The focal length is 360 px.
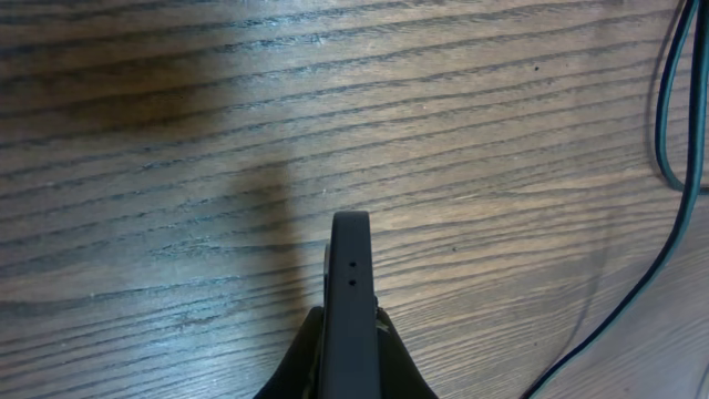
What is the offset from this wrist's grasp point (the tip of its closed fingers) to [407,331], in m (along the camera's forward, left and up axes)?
(0.088, -0.027, -0.034)

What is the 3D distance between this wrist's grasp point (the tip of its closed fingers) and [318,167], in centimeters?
5.9

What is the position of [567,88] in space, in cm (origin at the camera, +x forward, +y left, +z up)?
(16.4, -9.7, 5.1)

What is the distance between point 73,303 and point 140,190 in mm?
45

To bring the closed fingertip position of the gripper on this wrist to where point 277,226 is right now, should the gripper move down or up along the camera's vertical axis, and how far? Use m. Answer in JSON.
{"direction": "up", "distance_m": 0.024}

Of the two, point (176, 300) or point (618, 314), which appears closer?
point (176, 300)

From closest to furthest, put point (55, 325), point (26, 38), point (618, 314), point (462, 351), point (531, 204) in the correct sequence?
point (26, 38)
point (55, 325)
point (531, 204)
point (462, 351)
point (618, 314)

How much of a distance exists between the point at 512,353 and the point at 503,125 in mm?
153

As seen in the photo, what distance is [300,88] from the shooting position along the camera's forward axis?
0.389 feet

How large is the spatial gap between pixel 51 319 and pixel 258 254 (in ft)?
0.222

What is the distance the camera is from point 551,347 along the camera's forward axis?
0.246 metres

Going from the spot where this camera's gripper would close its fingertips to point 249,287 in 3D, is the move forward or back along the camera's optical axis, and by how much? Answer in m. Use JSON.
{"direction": "forward", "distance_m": 0.043}

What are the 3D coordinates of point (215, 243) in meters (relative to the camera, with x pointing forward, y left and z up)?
(0.127, 0.049, -0.015)

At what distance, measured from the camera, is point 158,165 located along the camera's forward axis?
111mm

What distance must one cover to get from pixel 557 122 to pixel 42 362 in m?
0.226

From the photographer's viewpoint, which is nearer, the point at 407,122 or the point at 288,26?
the point at 288,26

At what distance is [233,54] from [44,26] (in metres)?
0.045

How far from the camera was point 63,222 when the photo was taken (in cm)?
10.7

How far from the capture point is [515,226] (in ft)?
0.606

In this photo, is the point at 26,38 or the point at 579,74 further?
the point at 579,74

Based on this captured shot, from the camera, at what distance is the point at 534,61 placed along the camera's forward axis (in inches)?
5.95

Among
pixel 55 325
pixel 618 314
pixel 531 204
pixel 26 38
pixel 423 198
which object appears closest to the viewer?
pixel 26 38

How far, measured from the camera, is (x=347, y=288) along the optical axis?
0.077m

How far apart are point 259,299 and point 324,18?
0.105 m

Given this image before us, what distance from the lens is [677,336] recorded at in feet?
1.076

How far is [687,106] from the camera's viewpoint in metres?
0.204

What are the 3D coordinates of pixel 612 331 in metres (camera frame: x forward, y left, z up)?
(0.274, -0.197, -0.101)
